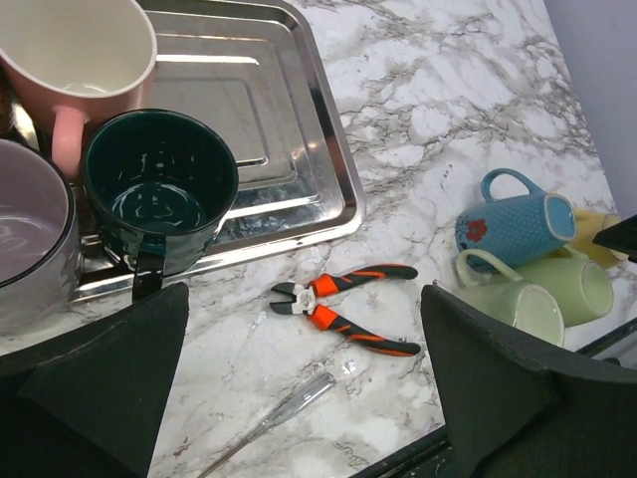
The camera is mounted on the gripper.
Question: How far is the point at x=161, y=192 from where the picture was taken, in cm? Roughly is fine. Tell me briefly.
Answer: Close to 31 cm.

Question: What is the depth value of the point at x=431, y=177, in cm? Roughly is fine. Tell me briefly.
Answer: Close to 47 cm.

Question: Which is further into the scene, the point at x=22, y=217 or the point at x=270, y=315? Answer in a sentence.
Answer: It's the point at x=270, y=315.

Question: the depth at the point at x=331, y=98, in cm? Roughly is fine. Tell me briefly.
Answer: Approximately 41 cm.

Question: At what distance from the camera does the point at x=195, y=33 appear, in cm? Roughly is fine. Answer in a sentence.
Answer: The point at x=195, y=33 sits about 36 cm away.

